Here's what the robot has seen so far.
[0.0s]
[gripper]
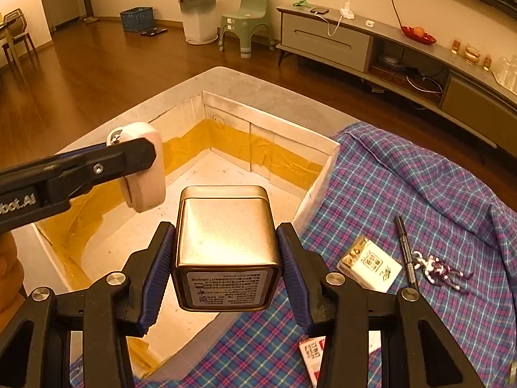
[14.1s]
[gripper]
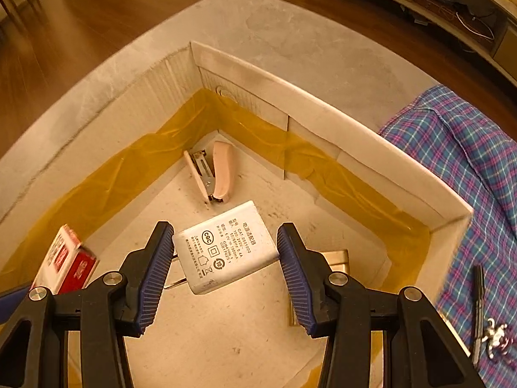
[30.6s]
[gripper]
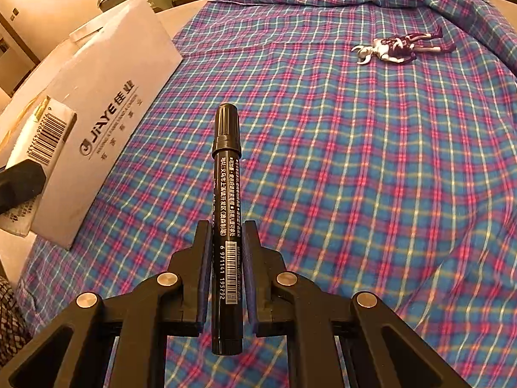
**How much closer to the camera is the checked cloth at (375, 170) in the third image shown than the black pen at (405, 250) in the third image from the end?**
11.9 centimetres.

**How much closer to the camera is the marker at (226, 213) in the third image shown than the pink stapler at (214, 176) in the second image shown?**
12.1 centimetres.

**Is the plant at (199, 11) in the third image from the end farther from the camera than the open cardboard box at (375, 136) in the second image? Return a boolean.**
True

